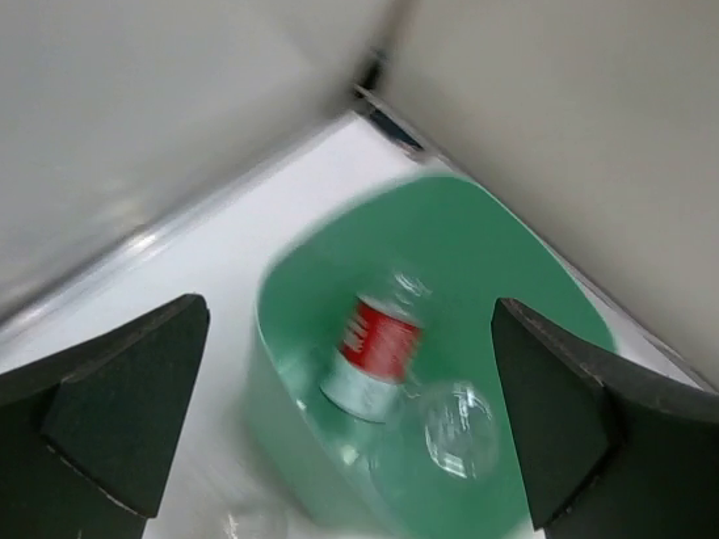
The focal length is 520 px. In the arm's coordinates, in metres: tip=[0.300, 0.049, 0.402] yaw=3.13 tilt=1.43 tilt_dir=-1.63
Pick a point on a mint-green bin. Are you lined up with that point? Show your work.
Mint-green bin: pixel (434, 224)
Spot straight below the gripper: (222, 475)
Offset right in the picture: about 0.117 m
Offset up in the picture: about 0.159 m
Picture right, in the arm's axes = (cos(yaw), sin(yaw)) = (cos(3.13), sin(3.13)) = (-1.000, 0.012)
Picture up, in the arm's axes = (-sin(yaw), cos(yaw)) = (-0.012, -1.000)
Move = offset right * picture right + offset up * picture up = 0.117 * (-1.000, 0.012) + 0.159 * (-0.012, -1.000) = (-0.119, -0.158) m
New position = tip + move = (0.300, 0.049) + (-0.119, -0.158) = (0.181, -0.109) m
Distance to move = sqrt((-0.119)^2 + (-0.158)^2) = 0.198 m
Lined up (within 0.02 m)? 0.198 >= 0.02, so no
